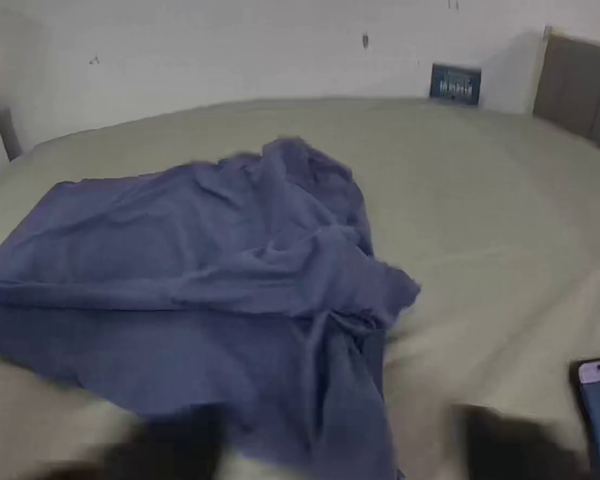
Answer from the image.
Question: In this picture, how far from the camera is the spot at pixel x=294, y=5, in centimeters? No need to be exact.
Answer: 78

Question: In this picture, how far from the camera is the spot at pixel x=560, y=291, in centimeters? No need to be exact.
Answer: 22

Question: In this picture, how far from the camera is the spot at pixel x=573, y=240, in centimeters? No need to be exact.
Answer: 27

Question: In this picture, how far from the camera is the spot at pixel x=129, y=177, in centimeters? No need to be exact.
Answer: 49

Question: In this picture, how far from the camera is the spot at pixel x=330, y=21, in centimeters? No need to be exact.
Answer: 80

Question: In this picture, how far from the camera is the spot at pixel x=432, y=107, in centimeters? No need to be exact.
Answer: 76

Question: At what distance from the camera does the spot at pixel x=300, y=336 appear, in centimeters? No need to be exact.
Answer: 22

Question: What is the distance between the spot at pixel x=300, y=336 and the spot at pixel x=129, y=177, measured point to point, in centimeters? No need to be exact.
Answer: 45

